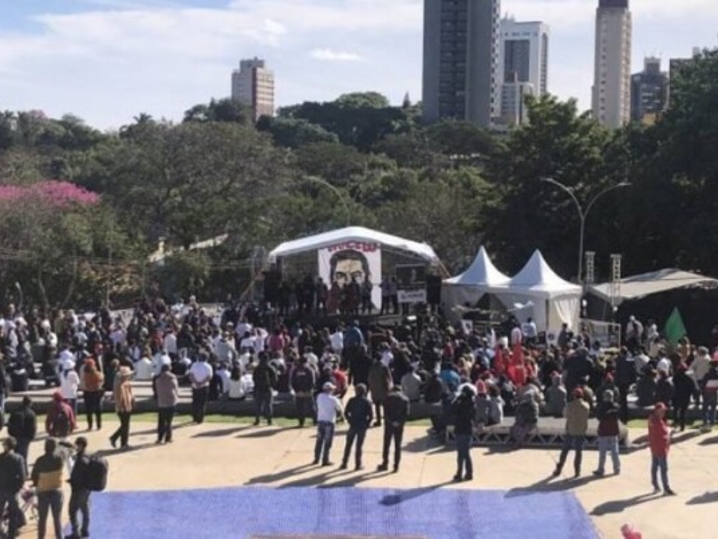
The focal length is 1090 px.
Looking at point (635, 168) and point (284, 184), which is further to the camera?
point (284, 184)

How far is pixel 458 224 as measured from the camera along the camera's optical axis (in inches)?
1961

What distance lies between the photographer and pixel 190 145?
166 ft

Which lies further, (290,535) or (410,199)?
(410,199)

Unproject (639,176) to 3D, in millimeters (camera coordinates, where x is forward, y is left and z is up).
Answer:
(40237, -10364, 3438)

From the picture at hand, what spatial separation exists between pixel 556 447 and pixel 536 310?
11615 mm

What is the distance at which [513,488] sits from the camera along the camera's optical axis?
14.9m

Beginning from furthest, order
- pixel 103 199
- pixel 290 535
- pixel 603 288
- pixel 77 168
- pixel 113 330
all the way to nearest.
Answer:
pixel 77 168 → pixel 103 199 → pixel 603 288 → pixel 113 330 → pixel 290 535

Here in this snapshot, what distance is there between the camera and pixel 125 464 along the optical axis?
16198 mm

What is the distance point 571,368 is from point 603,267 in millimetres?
25723

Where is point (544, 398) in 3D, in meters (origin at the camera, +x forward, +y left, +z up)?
(18.95, -3.22, -2.25)

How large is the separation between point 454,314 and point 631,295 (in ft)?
16.3

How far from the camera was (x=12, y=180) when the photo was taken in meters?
49.2

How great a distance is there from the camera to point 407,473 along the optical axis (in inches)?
615

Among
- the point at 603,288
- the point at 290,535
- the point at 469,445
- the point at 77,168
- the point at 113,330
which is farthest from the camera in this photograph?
the point at 77,168

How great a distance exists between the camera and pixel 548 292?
2840 centimetres

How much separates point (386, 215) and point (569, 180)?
10.0 m

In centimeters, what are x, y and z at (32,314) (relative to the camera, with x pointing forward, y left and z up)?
(2958, 882, -121)

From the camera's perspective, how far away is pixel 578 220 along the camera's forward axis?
4381 cm

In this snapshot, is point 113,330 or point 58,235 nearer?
point 113,330

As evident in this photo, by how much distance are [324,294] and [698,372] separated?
48.7ft

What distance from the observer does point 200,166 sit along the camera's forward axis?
5068cm

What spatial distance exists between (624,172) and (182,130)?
20162mm
